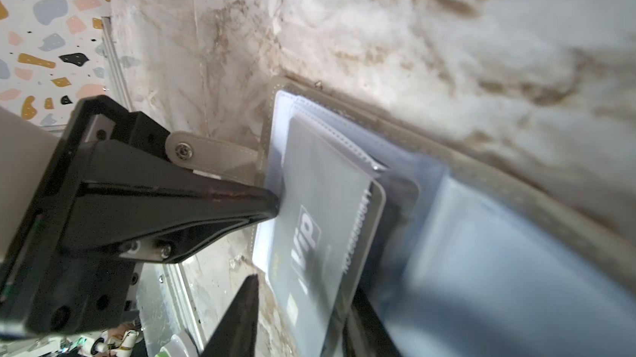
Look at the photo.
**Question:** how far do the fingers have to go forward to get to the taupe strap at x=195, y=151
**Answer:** 6.3 cm ahead.

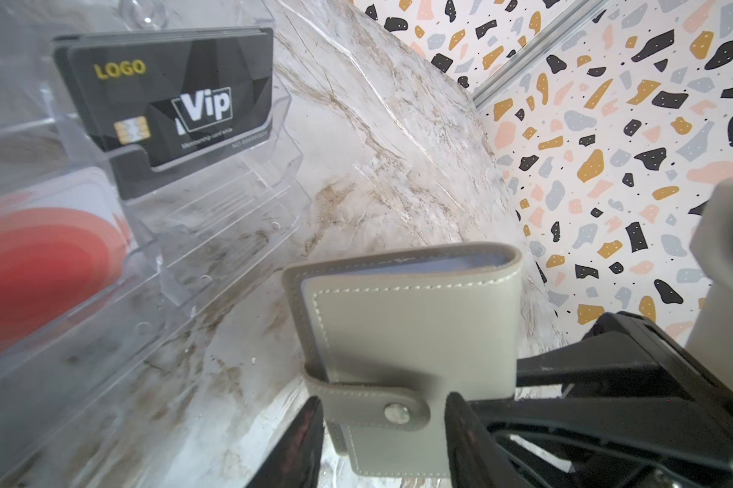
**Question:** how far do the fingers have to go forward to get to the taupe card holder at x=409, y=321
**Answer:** 0.8 cm ahead.

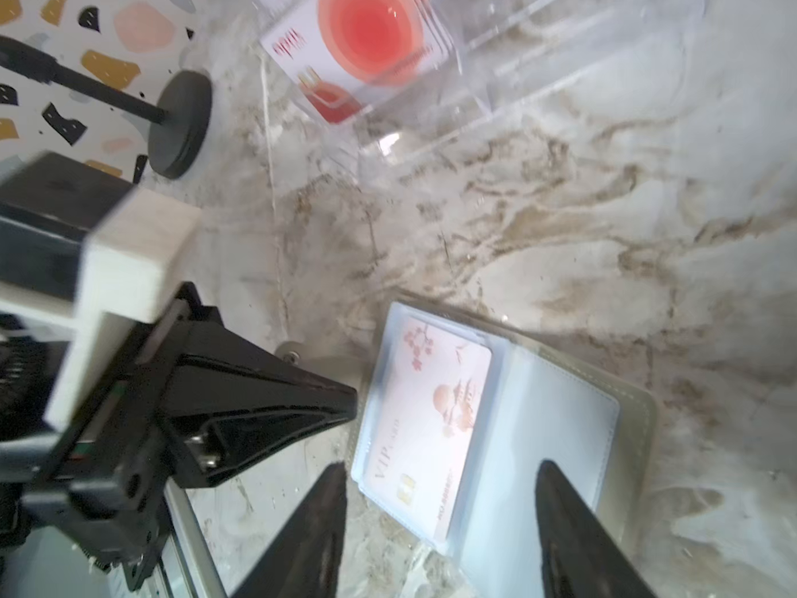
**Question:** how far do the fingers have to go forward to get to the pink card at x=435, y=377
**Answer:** 8.5 cm ahead.

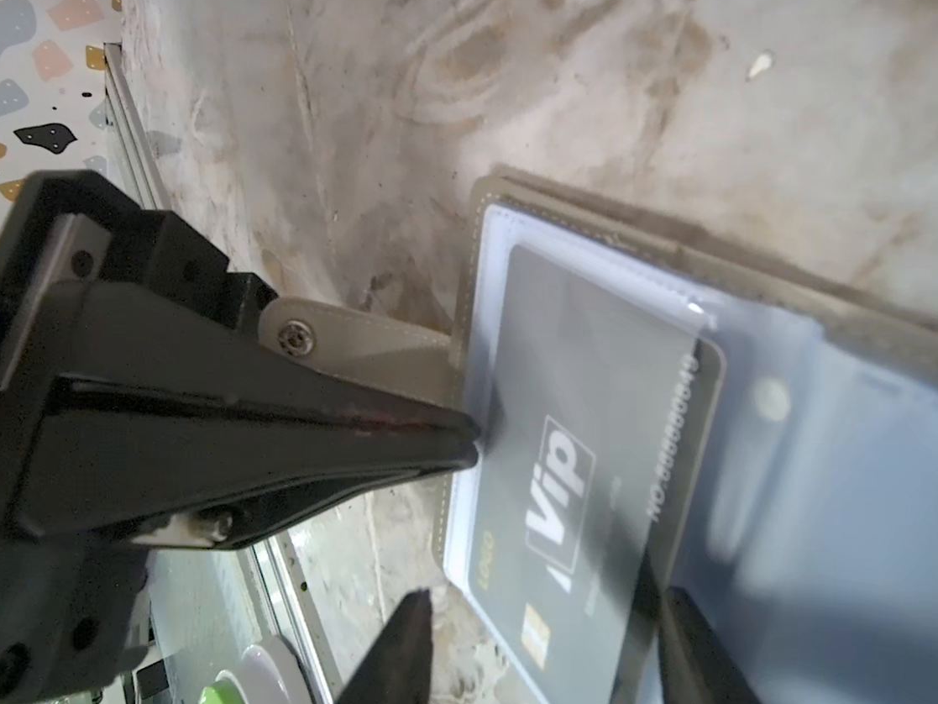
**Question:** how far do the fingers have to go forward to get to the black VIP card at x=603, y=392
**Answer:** 2.0 cm ahead.

